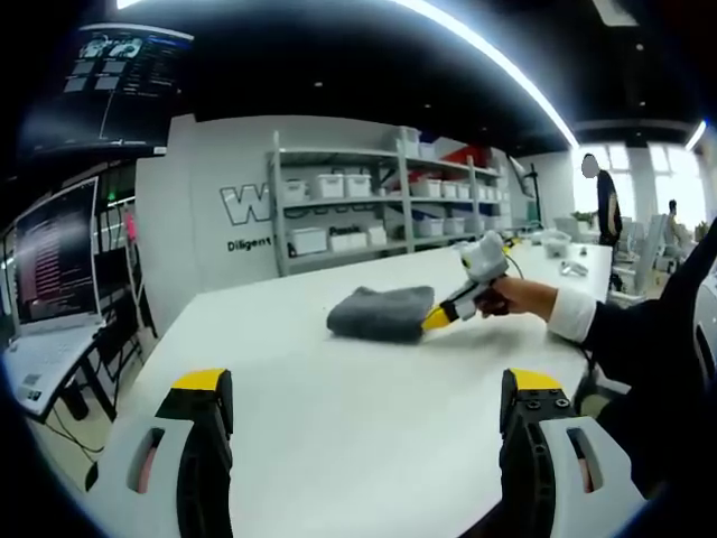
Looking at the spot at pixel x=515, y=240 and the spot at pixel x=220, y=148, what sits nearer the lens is the spot at pixel x=515, y=240.
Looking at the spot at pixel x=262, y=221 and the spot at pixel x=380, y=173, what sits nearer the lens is the spot at pixel x=262, y=221.
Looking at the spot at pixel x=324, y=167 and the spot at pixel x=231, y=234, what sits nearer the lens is the spot at pixel x=231, y=234.
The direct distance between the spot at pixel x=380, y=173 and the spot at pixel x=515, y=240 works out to 2.38 m.
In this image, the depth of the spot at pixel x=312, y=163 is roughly 2.61 m.
